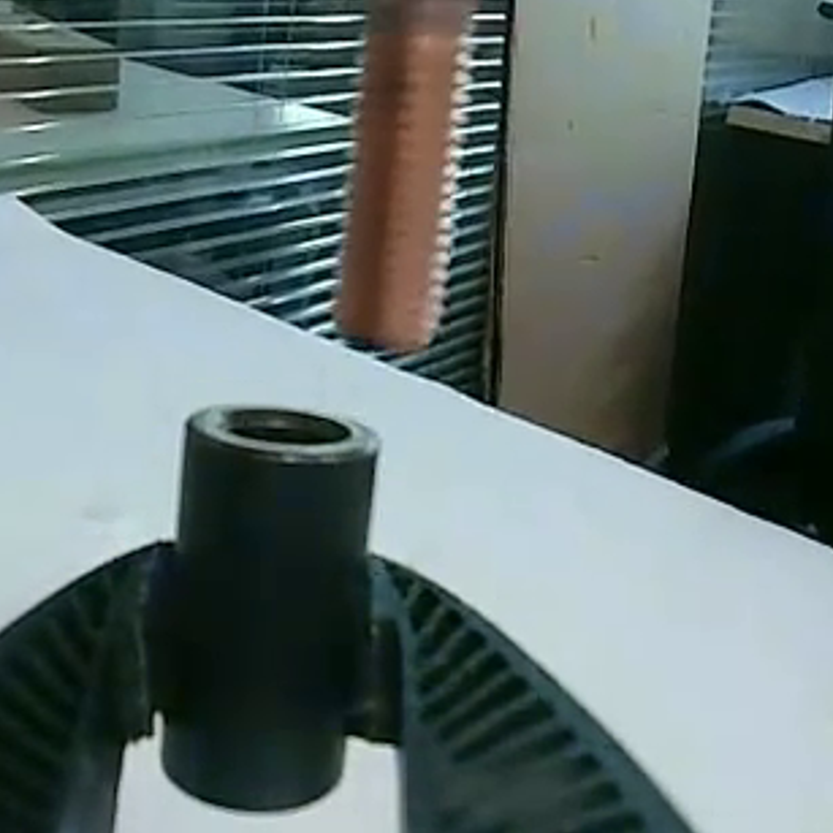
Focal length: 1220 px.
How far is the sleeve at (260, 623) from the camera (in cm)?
12.7
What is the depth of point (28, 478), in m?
0.446
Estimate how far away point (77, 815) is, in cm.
9.3
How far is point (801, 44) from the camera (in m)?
2.160
